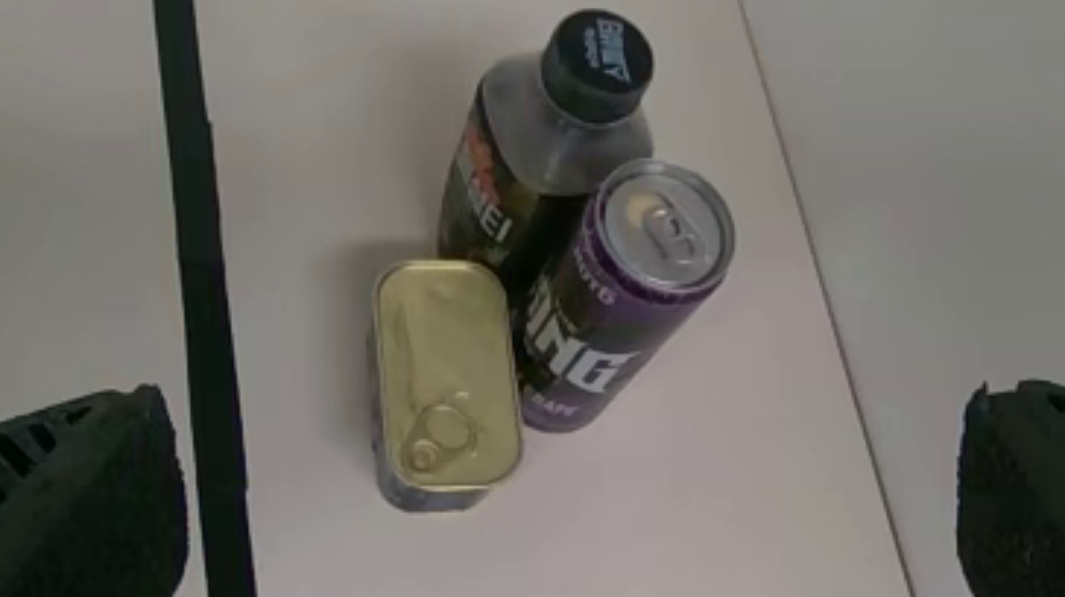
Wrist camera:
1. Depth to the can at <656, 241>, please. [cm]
41.3 centimeters
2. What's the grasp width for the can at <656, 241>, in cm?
4.9 centimeters
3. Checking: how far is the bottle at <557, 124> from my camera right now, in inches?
17.0 inches
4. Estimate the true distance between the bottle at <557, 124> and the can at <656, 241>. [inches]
2.5 inches
